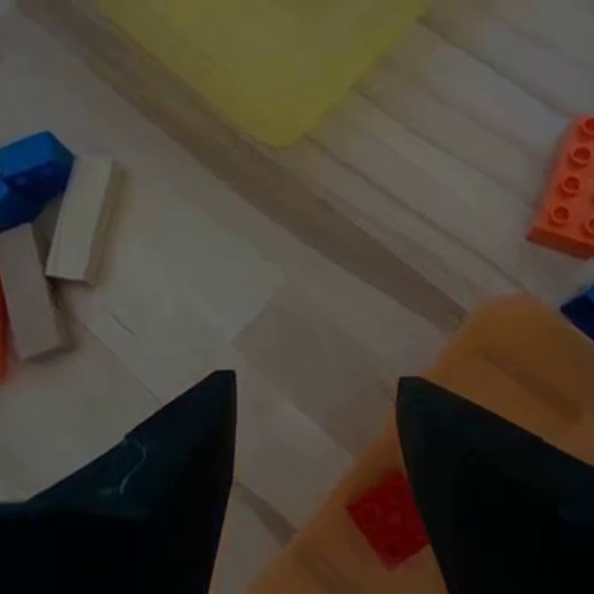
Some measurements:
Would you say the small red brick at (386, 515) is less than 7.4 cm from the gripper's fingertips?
No

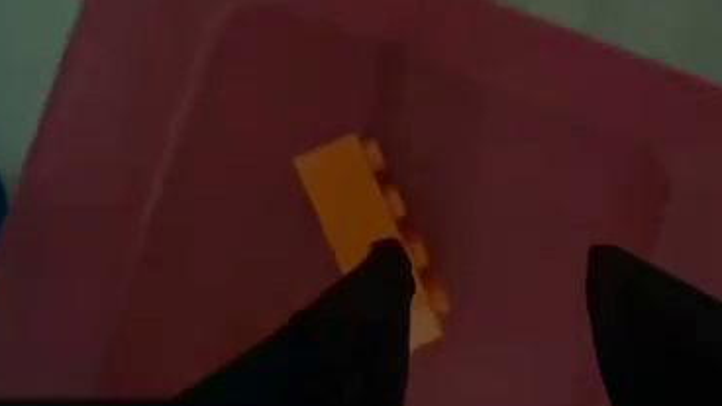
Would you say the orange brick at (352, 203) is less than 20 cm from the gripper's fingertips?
Yes

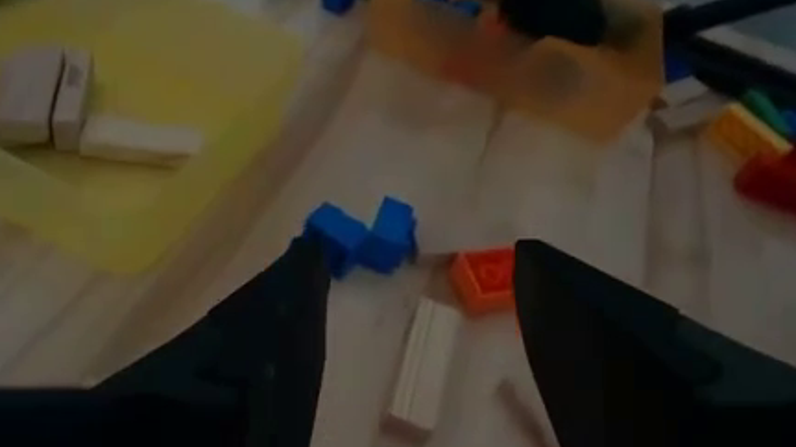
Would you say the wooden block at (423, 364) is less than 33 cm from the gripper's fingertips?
Yes

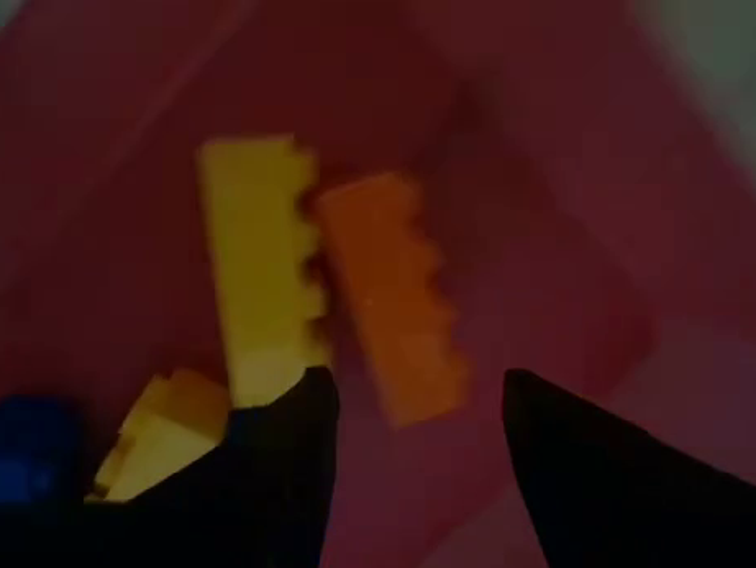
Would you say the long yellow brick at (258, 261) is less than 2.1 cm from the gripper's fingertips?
No

